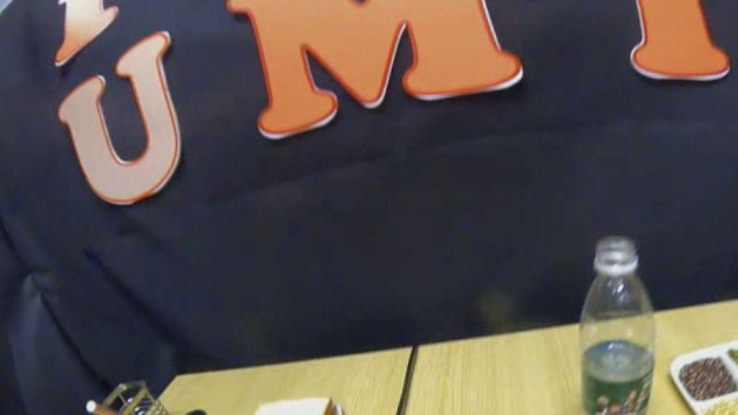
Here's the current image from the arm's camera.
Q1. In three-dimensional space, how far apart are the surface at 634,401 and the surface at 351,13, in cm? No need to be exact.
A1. about 55 cm

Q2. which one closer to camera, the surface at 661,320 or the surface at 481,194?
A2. the surface at 661,320

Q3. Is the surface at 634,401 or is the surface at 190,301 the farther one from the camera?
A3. the surface at 190,301

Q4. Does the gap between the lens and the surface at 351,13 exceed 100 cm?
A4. no

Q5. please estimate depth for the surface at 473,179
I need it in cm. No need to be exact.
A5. about 55 cm

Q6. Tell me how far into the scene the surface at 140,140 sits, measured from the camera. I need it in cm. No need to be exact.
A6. about 59 cm

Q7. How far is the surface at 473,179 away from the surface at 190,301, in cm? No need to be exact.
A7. about 49 cm

